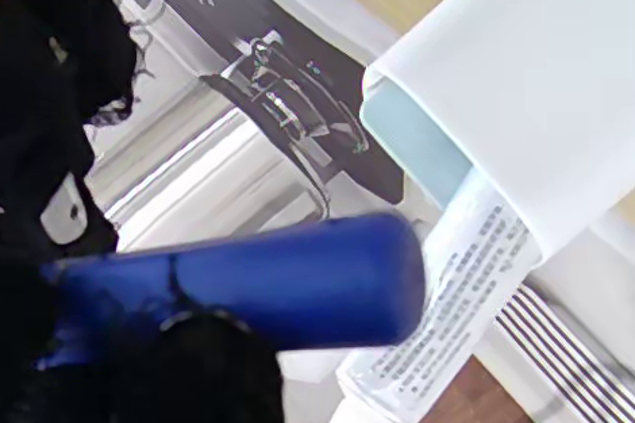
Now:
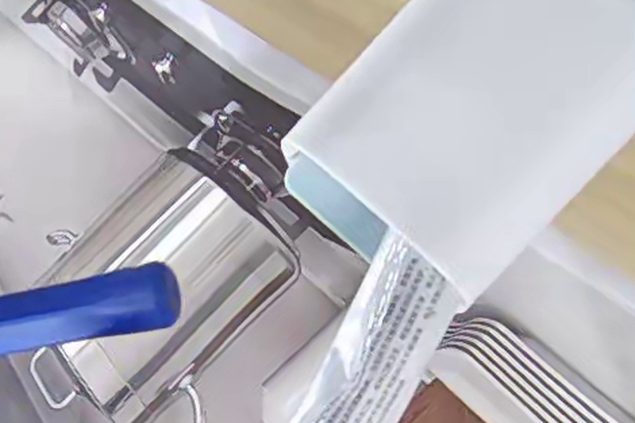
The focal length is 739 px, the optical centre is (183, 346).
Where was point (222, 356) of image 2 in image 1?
hidden
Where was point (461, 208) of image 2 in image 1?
[555, 157]
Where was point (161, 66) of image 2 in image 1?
out of view
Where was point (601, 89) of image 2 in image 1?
out of view
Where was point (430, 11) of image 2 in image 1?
out of view
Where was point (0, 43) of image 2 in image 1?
out of view
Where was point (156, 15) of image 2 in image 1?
out of view
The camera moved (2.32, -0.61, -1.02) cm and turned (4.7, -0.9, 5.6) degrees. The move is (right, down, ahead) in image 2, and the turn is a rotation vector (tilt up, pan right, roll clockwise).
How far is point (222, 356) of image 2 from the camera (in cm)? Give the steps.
Match in image 1: hidden, so can't triangulate
Estimated depth ≈ 69.8 cm
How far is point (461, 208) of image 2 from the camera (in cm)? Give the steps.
Match in image 1: (555, 157)
Lens distortion: small
With the camera's turn undone = (555, 157) rotated by (-4.7, 0.9, -5.6) degrees = (545, 184)
Shift in x = 545 - 461 = 84 px
Pixels from centre = 545 - 183 = 362 px
Depth = (focal length · move right - pixels from centre · move ahead) / shift = (739 · 2.32 - 362 · (-1.02)) / 84 = (1714.48 - (-369.24)) / 84 = 2083.72 / 84 = 24.8 cm
